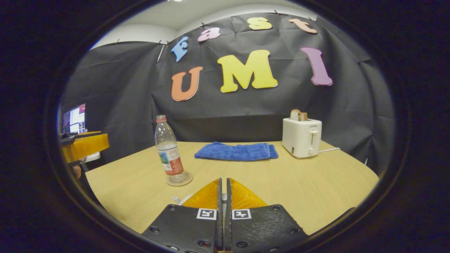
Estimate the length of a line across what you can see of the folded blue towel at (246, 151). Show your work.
True size ≈ 37.6 cm
Opposite edges: (198, 151), (277, 152)
Size in pixels = √((277 - 198)² + (152 - 151)²) = 79 px
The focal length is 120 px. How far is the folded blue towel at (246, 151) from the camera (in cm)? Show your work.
Distance = focal length · true size / size in pixels = 120 · 37.6 / 79 = 57.1 cm
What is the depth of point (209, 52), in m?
0.67
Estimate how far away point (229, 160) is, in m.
0.48
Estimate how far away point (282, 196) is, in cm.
21.9
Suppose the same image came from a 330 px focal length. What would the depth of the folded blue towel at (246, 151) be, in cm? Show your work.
Distance = focal length · true size / size in pixels = 330 · 37.6 / 79 = 157.1 cm
